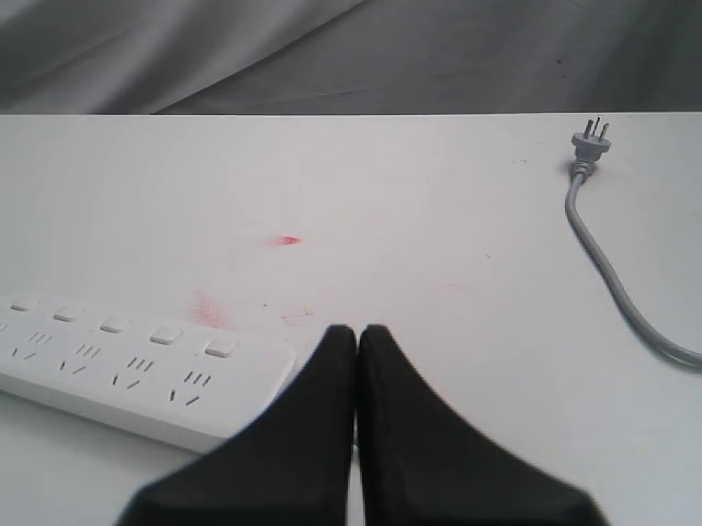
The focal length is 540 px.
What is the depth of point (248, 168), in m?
0.61
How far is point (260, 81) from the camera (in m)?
1.26
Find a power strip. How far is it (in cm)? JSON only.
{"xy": [181, 384], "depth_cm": 31.3}
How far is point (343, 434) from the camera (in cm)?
7.4
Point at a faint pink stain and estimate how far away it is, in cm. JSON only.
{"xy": [208, 312], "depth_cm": 40.8}
